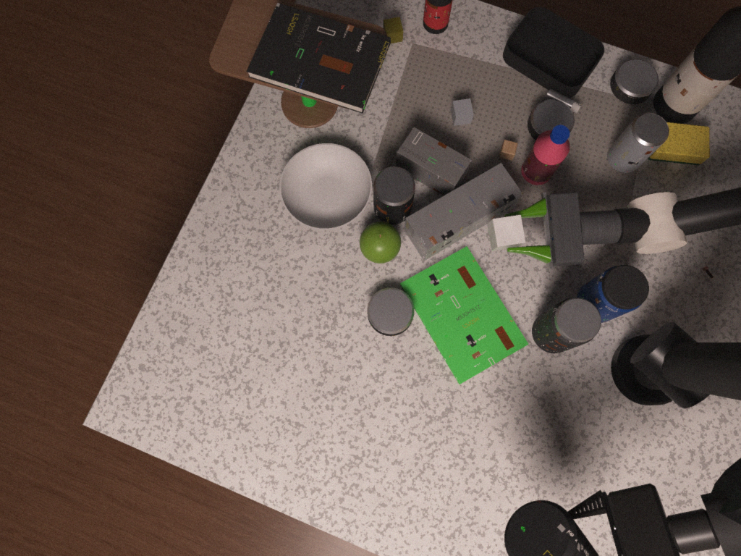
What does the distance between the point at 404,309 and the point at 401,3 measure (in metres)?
0.665

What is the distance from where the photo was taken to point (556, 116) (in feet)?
3.737

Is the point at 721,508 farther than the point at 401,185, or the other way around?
the point at 401,185

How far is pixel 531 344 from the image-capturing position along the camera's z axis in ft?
3.518

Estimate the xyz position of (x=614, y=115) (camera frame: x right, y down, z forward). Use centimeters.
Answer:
(48.8, -32.5, 117.7)

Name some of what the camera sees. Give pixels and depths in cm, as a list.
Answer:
- bottle (546, 156): 103.4 cm

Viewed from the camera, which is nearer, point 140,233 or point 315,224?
point 315,224

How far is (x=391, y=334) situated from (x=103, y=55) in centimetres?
161.2

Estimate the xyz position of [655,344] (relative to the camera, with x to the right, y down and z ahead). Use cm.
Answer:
(45.0, 10.6, 92.8)

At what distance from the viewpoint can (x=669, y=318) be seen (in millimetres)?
1081

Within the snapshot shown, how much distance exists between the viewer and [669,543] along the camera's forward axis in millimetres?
672

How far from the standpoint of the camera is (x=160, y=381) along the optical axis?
3.490 ft

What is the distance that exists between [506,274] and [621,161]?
30.5 centimetres

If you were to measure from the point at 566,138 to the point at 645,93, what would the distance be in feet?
0.932

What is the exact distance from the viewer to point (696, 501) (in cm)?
100.7

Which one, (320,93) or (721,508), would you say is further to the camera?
(320,93)

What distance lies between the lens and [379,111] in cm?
118.5

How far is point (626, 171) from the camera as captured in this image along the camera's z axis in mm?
1135
